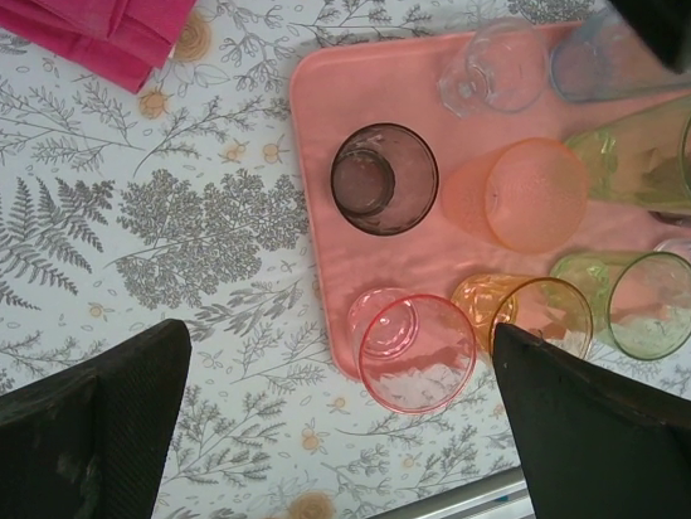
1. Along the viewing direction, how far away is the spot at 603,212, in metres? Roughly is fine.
0.45 metres.
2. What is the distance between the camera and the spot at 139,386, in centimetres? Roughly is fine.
11 centimetres.
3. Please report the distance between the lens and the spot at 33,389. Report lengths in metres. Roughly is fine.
0.09 metres.
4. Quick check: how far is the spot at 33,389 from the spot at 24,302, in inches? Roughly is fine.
13 inches.
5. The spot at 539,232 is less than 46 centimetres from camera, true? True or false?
True.
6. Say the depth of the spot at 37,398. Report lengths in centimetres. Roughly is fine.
8 centimetres.
